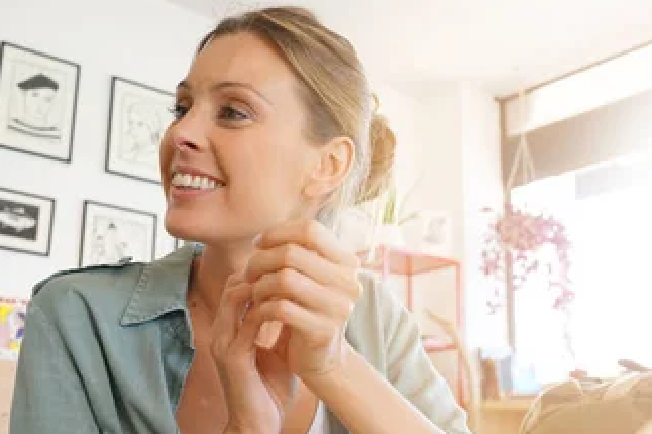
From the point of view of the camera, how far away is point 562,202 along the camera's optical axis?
162 inches

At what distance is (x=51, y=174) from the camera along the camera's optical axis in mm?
3078

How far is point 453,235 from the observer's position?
4.11m

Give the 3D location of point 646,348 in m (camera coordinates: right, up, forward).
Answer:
(1.44, -0.59, 3.60)

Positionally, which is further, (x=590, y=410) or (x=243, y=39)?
(x=243, y=39)

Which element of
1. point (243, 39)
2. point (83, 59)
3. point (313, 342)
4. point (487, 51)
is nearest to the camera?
point (313, 342)

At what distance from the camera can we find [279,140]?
118 cm

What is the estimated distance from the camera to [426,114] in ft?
14.6

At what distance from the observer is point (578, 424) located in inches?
34.7

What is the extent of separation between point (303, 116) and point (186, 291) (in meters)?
0.32

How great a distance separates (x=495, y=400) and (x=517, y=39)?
1646mm

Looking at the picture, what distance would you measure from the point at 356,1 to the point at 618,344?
1.94m

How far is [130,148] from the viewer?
3312mm

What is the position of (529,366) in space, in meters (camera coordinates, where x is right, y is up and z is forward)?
(0.91, -0.66, 3.57)

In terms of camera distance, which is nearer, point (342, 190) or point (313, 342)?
point (313, 342)

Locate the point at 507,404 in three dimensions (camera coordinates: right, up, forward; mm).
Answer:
(749, -773, 3295)

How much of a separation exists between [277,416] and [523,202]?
11.5 ft

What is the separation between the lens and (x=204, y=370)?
111cm

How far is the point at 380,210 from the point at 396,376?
224 centimetres

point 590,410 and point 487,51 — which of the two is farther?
point 487,51

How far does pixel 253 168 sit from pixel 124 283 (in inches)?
9.4

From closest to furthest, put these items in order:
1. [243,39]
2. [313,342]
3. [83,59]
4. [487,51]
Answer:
[313,342] → [243,39] → [83,59] → [487,51]

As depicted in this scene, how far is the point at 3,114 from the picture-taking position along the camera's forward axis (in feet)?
9.81
